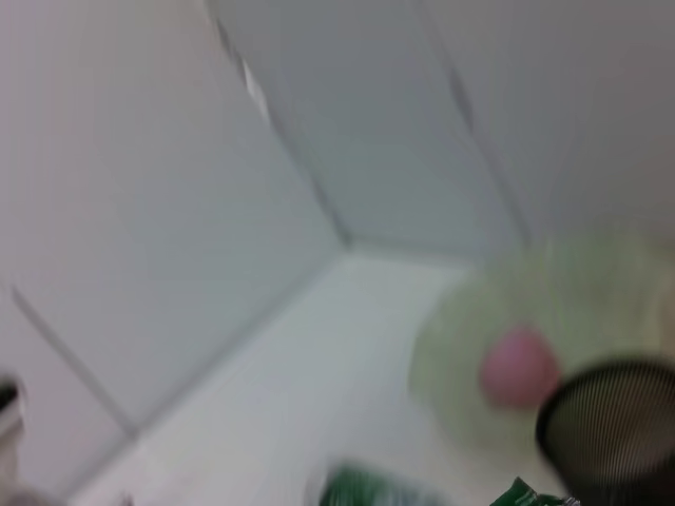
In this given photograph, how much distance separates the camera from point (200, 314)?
89.0 centimetres

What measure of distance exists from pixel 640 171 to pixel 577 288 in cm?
10.4

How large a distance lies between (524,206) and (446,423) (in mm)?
232

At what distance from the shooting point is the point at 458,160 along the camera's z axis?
2.115 feet

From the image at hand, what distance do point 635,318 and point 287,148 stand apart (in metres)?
0.582

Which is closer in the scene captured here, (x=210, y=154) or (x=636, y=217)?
(x=636, y=217)

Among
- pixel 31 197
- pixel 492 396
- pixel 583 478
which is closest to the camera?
pixel 583 478

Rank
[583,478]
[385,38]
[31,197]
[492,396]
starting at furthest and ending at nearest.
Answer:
[31,197]
[385,38]
[492,396]
[583,478]

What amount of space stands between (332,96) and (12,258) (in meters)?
0.425

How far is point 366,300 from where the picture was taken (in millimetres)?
760

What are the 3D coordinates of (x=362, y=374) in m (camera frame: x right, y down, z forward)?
(0.018, 0.122, 0.647)

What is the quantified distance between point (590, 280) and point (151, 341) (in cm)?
57.7

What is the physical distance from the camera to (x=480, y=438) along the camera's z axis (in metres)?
0.469

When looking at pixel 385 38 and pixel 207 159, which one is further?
pixel 207 159

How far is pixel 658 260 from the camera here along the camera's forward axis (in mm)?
463

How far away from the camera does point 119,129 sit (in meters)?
0.802

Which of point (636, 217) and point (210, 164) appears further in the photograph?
point (210, 164)

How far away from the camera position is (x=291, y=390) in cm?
69.8

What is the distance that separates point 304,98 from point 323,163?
4.50 inches

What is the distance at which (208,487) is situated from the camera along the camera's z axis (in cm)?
64.1

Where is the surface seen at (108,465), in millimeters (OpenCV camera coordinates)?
(-288, 258, 787)

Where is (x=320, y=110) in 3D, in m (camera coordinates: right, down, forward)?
(-0.031, -0.180, 0.798)

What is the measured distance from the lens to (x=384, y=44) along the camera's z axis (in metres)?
0.610
